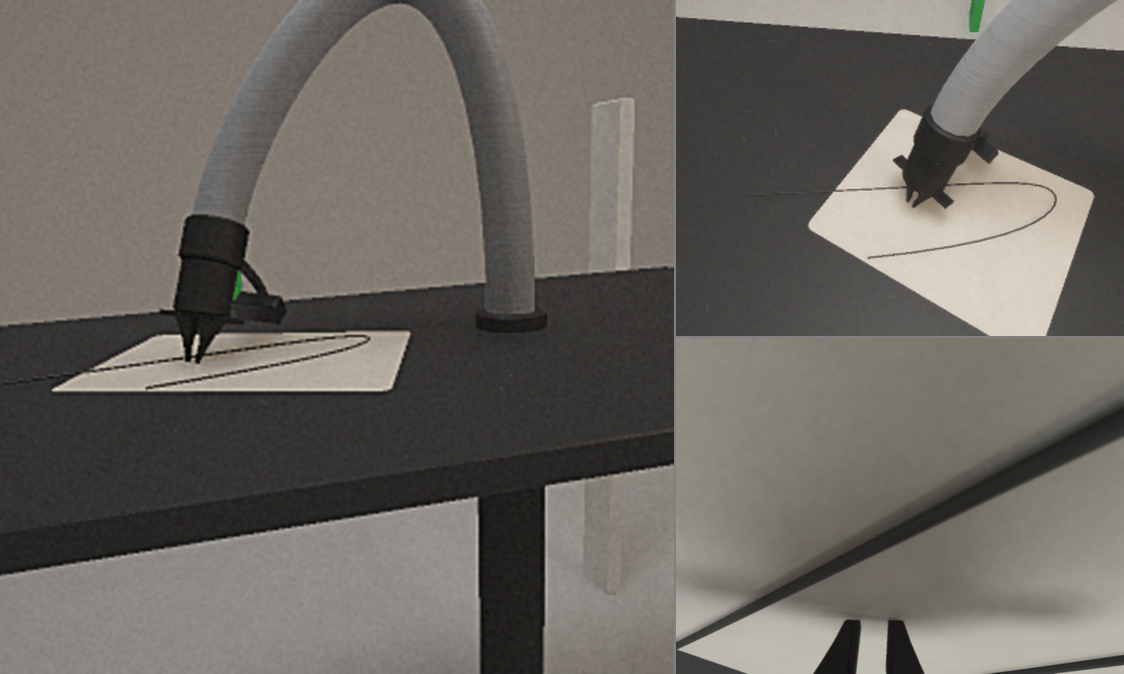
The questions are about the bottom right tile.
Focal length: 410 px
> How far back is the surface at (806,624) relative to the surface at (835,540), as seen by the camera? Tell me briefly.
5.4 centimeters, approximately.
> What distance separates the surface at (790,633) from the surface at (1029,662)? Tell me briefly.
Estimated: 8.8 centimeters.
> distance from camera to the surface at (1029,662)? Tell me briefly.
15.2 centimeters or so.
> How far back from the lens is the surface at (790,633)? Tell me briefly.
Approximately 14.5 centimeters.
